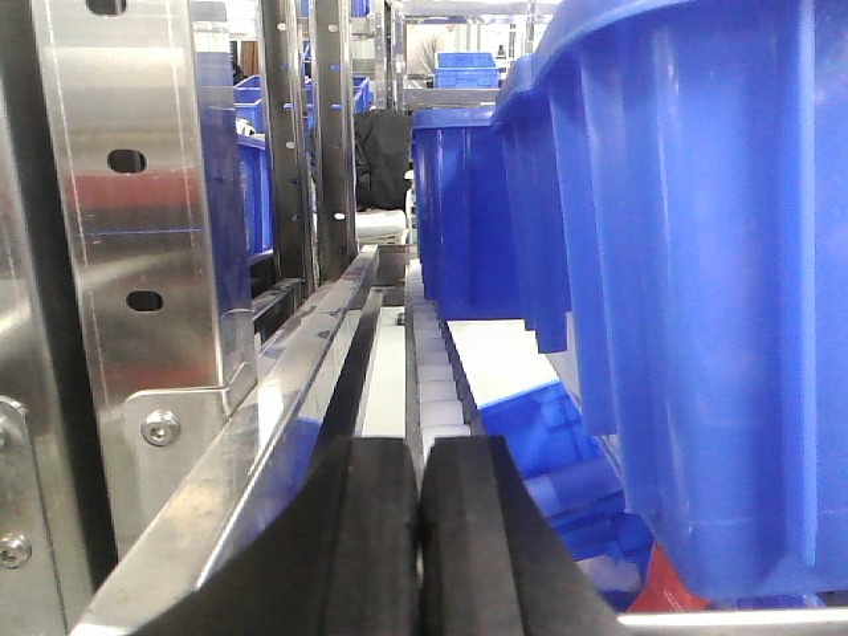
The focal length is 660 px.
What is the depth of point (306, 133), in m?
0.860
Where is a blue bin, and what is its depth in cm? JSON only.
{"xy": [467, 248], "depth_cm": 52.7}
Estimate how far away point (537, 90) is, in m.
0.258
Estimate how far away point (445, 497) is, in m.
0.092
